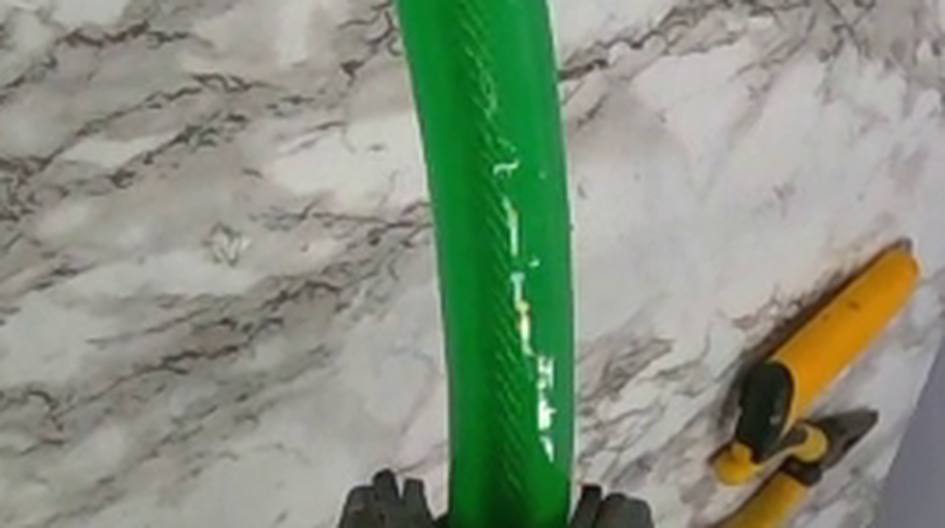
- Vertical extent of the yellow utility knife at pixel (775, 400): 2.2cm
